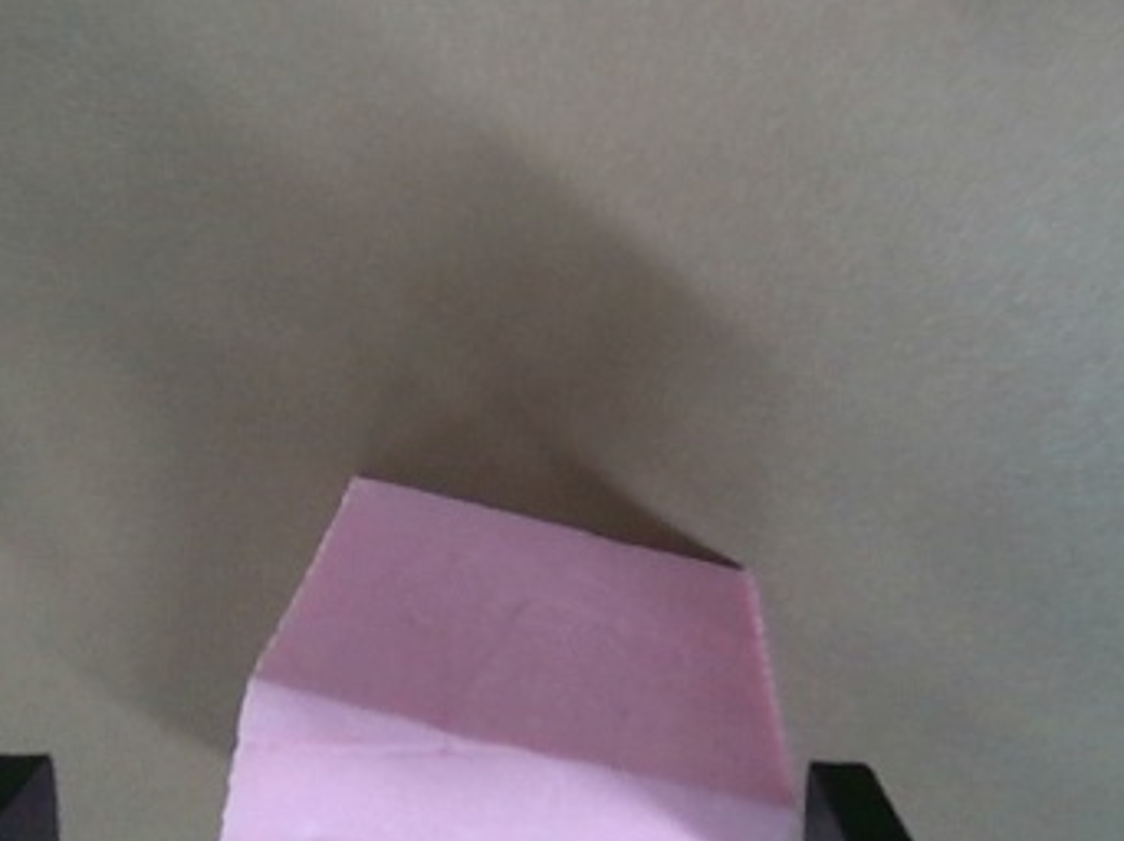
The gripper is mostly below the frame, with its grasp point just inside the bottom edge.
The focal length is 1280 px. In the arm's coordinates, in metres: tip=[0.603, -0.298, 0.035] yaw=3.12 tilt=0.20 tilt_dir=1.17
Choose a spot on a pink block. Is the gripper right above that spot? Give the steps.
Pink block: pixel (511, 816)
Spot straight below the gripper: (430, 833)
Error right in the image: about 0.012 m
Error up in the image: about 0.018 m
Image right, in the arm's axes = (cos(yaw), sin(yaw)) = (cos(3.12), sin(3.12)) = (-1.000, 0.022)
Image up, in the arm's axes = (-sin(yaw), cos(yaw)) = (-0.022, -1.000)
Move = error right * image right + error up * image up = 0.012 * (-1.000, 0.022) + 0.018 * (-0.022, -1.000) = (-0.012, -0.018) m
New position = tip + move = (0.603, -0.298) + (-0.012, -0.018) = (0.591, -0.316) m
Distance to move = sqrt((-0.012)^2 + (-0.018)^2) = 0.022 m
Lined up (within 0.02 m)? 0.022 >= 0.02, so no
